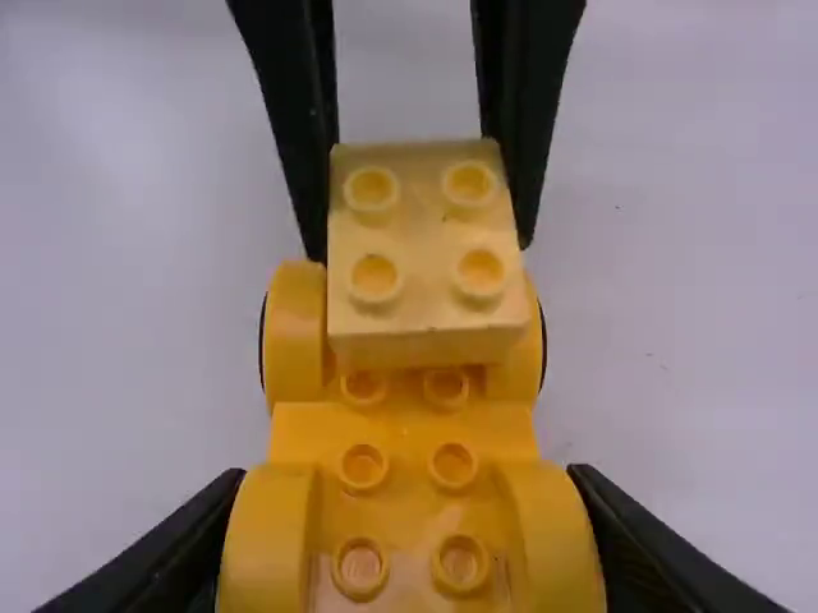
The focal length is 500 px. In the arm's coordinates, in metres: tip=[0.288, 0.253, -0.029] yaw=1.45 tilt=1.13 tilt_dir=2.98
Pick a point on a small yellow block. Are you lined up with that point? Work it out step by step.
Small yellow block: at (427, 281)
Going straight down, the gripper lands at: (414, 496)
Offset right in the picture: about -0.001 m
Offset up in the picture: about 0.024 m
Picture right, in the arm's axes = (cos(yaw), sin(yaw)) = (cos(1.45), sin(1.45)) = (0.121, 0.993)
Picture up, in the arm's axes = (-sin(yaw), cos(yaw)) = (-0.993, 0.121)
Move = offset right * picture right + offset up * picture up = -0.001 * (0.121, 0.993) + 0.024 * (-0.993, 0.121) = (-0.024, 0.002) m
Goal = tip + move = (0.288, 0.253) + (-0.024, 0.002) = (0.264, 0.255) m
Length of the move = sqrt((-0.024)^2 + 0.002^2) = 0.024 m
Lined up (within 0.02 m)? 0.024 >= 0.02, so no
